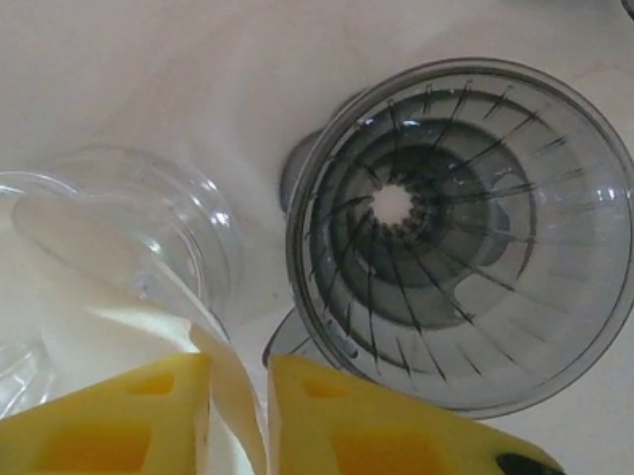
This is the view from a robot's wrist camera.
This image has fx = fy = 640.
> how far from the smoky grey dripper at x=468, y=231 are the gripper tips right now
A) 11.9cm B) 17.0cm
B
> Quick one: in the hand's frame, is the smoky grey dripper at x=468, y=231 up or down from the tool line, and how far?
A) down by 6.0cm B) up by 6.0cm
A
